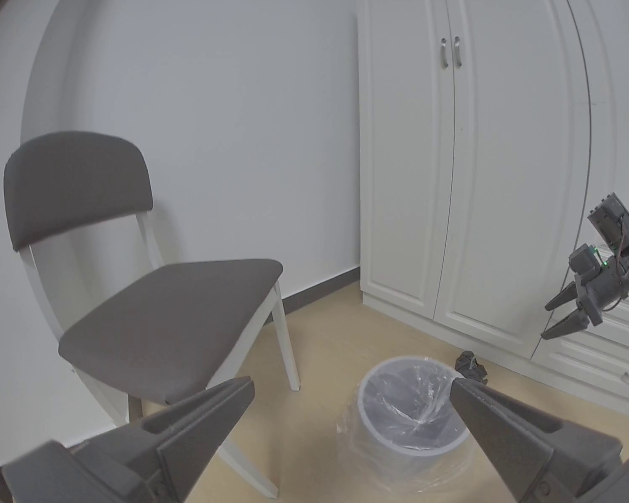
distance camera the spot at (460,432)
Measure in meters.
0.238 meters
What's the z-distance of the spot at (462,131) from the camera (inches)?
20.8 inches
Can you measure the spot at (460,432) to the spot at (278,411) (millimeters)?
508 millimeters
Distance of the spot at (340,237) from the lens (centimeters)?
118.9 centimeters
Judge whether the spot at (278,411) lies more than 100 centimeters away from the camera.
No
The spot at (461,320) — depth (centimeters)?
65.5 centimeters
